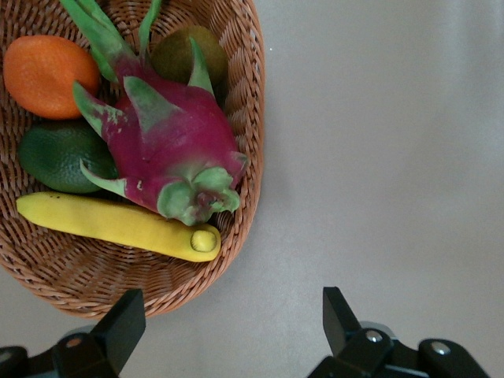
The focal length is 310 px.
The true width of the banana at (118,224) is 3.4 centimetres.
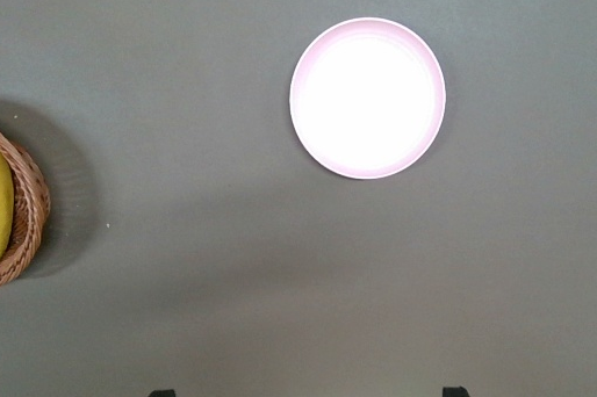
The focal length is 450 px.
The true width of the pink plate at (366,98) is 19.7 centimetres.
